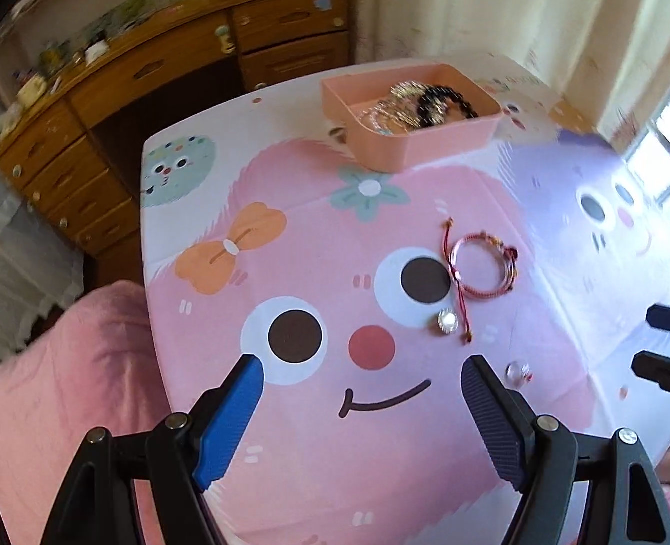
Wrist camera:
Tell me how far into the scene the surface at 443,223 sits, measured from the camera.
26.3 centimeters.

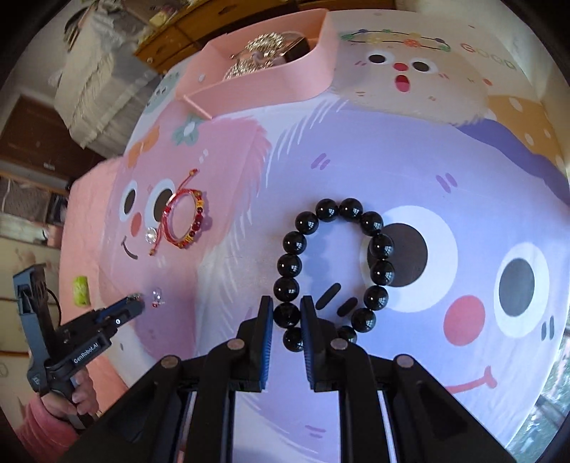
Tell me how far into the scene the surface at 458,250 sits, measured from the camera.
10.7 centimeters.

